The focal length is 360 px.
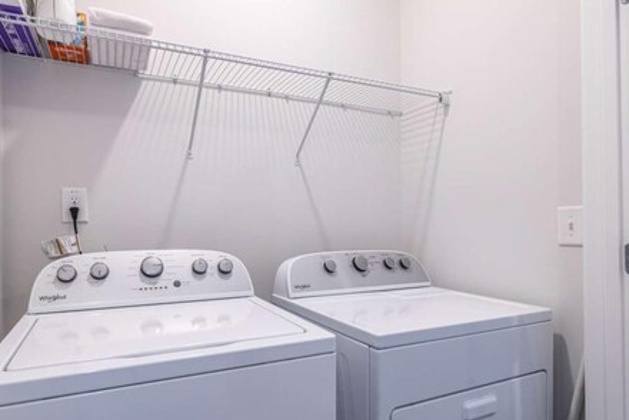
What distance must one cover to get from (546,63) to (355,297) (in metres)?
1.15

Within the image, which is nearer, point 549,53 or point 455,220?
point 549,53

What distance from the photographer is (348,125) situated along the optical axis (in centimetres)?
199

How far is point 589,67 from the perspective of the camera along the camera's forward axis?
1271 mm

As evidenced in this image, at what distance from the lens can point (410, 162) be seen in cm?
209

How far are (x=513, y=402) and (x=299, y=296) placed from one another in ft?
2.58

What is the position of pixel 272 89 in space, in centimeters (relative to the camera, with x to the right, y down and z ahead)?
(-21, -57, 177)

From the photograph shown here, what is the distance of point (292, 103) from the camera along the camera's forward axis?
5.99 ft

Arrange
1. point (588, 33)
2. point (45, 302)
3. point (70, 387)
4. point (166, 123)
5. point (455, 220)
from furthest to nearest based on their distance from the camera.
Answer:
point (455, 220) > point (166, 123) > point (588, 33) > point (45, 302) > point (70, 387)

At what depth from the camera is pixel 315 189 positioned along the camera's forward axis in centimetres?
187

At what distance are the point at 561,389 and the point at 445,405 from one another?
651mm

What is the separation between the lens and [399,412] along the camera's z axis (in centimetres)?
96

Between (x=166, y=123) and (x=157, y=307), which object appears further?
(x=166, y=123)

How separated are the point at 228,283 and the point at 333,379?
618mm

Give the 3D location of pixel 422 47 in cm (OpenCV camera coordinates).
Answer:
(56, -85, 205)

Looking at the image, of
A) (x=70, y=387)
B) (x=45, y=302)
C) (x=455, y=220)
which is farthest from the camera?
(x=455, y=220)

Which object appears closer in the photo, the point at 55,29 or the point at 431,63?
the point at 55,29

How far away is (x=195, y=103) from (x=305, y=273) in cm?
89

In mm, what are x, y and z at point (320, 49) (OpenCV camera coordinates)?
(19, -822, 1938)

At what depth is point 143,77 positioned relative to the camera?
149cm

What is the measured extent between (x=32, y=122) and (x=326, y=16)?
1.47 meters

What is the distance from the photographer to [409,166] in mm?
2096

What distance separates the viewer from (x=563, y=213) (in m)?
1.39
